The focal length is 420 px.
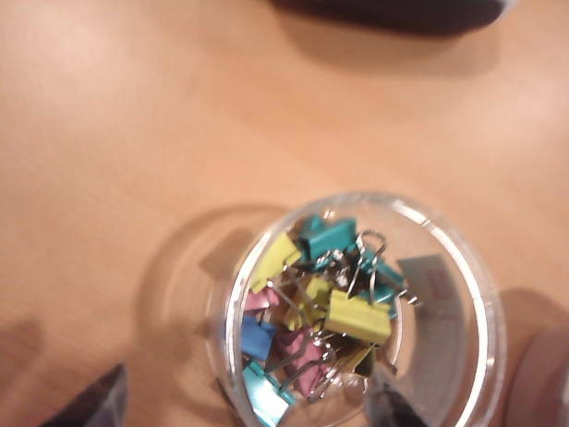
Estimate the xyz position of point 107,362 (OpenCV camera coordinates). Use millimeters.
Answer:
(-72, 61, 173)

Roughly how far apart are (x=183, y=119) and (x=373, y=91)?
0.107 metres

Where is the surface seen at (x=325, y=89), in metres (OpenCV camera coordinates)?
(0.022, -0.067, 0.227)

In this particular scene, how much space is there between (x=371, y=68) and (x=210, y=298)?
0.504 ft

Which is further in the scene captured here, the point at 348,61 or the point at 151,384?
the point at 348,61

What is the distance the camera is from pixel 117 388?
0.092 metres

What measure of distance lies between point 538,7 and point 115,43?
0.904ft

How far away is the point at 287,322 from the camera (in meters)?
0.178

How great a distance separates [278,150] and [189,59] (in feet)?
0.203

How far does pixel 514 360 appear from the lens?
225mm

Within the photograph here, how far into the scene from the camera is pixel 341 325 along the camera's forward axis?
0.168 m

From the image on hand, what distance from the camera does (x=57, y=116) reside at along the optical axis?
0.185 meters

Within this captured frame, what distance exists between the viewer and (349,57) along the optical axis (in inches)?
9.24

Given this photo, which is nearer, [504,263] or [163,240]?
[163,240]

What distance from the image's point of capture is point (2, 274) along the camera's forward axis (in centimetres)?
16.8

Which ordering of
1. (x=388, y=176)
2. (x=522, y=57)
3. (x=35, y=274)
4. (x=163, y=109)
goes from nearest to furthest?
(x=35, y=274), (x=163, y=109), (x=388, y=176), (x=522, y=57)

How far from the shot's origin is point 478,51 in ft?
0.862
